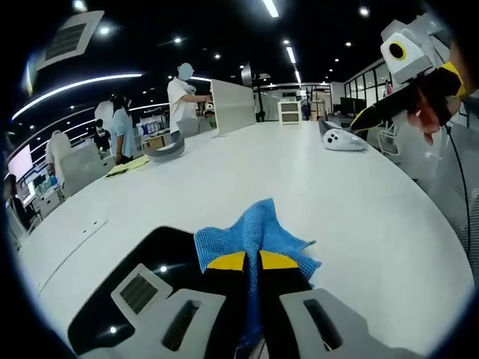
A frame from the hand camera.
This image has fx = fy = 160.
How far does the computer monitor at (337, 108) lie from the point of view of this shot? 111.2 inches
